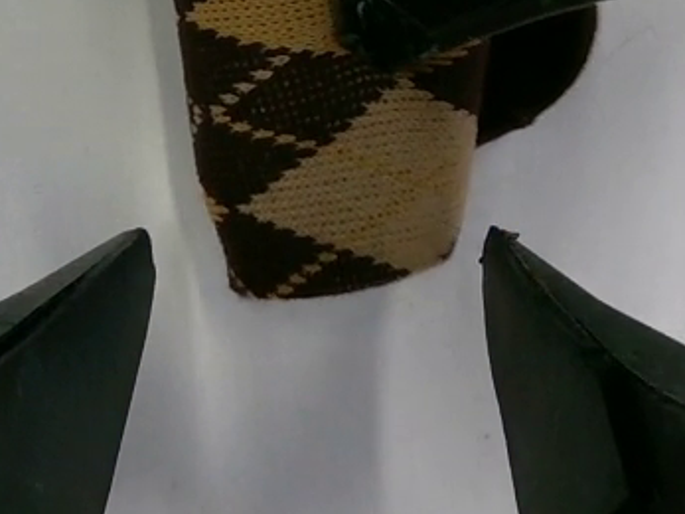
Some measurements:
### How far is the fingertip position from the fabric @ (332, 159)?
0.023 m.

